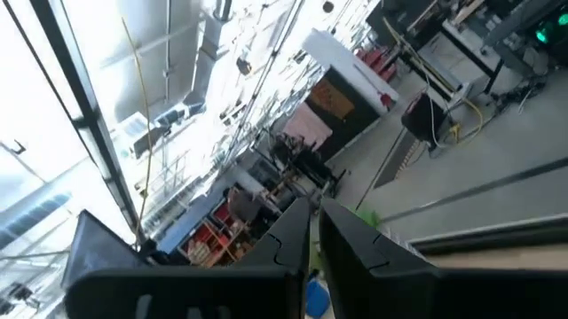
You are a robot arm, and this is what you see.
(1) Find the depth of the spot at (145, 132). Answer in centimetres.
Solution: About 415.6 cm.
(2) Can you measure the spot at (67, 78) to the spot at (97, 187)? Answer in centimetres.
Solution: 219.7 cm
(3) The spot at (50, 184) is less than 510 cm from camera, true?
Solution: yes
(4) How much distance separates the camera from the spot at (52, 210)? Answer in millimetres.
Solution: About 3660 mm from the camera.
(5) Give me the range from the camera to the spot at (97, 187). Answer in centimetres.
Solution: I'd estimate 409.4 cm.
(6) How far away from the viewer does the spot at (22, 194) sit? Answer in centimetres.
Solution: 330.4 cm or so.
